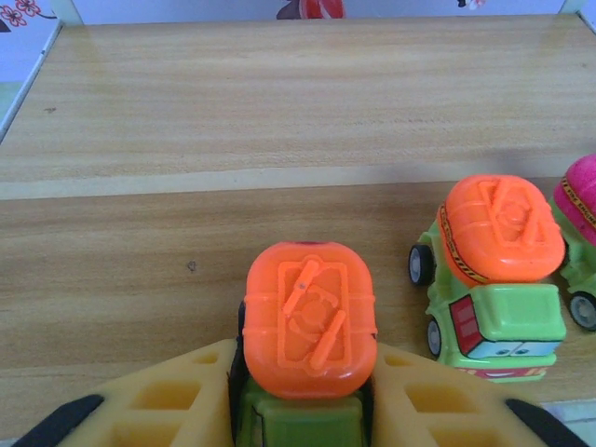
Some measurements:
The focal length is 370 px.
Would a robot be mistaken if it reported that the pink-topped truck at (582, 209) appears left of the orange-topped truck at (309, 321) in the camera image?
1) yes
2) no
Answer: 1
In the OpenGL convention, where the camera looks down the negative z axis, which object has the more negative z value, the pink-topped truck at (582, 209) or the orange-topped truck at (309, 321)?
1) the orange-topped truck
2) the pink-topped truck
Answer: 2
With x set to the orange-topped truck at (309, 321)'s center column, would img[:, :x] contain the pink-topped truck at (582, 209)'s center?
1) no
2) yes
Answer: 1
